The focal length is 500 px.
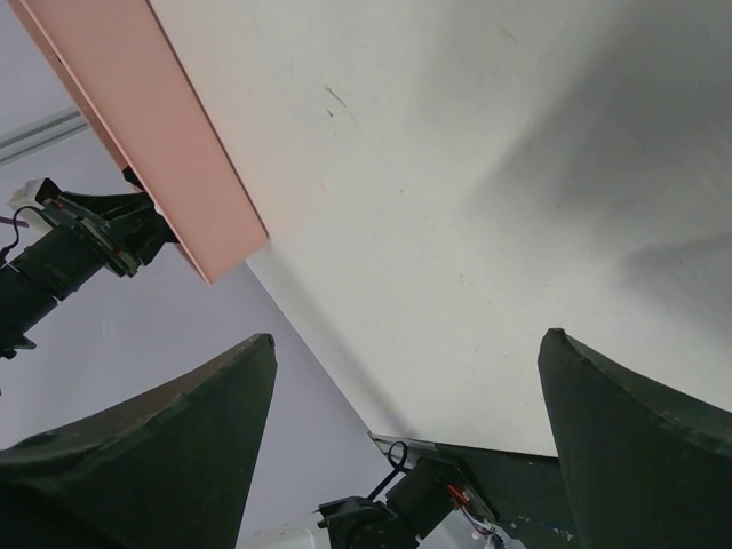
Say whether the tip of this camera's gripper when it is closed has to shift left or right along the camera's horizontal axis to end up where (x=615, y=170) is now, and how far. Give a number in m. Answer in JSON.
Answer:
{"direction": "right", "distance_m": 0.063}

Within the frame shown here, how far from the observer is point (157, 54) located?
1.476 ft

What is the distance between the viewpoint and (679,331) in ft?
0.510

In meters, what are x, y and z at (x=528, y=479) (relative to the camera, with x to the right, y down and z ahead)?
(0.117, 0.148, 0.343)

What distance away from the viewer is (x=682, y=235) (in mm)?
136

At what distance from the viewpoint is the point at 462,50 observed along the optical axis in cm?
16.8

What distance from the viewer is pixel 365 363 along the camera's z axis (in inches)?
22.23

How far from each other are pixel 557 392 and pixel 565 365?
0.036 feet

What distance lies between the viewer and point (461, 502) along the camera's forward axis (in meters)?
0.517

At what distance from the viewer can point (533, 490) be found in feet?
1.136

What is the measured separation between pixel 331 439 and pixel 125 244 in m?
0.522

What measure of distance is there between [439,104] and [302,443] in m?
0.789

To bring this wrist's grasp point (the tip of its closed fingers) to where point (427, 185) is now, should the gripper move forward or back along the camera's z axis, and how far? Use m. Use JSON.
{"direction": "forward", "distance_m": 0.085}

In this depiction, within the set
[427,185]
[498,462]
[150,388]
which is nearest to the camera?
[427,185]

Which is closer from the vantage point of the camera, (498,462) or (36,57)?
(498,462)

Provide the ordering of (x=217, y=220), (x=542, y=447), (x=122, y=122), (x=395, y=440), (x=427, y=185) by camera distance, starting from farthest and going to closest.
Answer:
(x=395, y=440) → (x=217, y=220) → (x=122, y=122) → (x=542, y=447) → (x=427, y=185)

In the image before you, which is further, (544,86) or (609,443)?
(544,86)

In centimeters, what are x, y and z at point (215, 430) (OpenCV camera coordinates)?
(-3.1, 3.2, 10.5)

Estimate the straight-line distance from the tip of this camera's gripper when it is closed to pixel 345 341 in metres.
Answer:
0.439

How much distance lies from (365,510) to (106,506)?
0.511 metres

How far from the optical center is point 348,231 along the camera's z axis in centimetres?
36.0

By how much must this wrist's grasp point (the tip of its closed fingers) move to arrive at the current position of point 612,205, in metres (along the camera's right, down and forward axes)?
(0.066, -0.041, 0.002)

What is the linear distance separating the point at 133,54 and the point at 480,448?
44.3 centimetres

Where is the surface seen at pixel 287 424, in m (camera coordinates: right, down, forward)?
(-0.136, 0.265, 0.881)

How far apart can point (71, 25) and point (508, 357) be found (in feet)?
1.358

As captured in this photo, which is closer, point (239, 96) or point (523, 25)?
point (523, 25)

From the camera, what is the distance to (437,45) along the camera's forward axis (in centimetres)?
17.6
